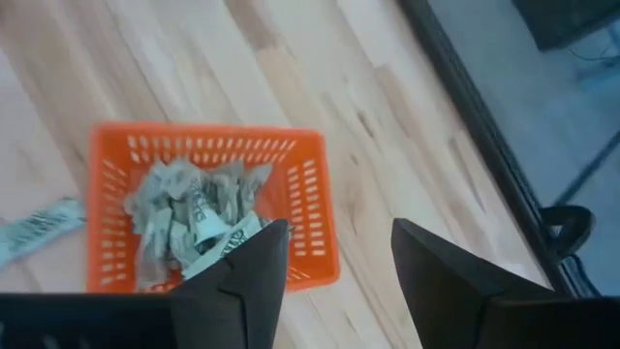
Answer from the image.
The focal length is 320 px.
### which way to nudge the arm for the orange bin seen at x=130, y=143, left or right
Left for the orange bin seen at x=130, y=143.

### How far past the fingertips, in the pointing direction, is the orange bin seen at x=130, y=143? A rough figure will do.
Something like 11 cm.

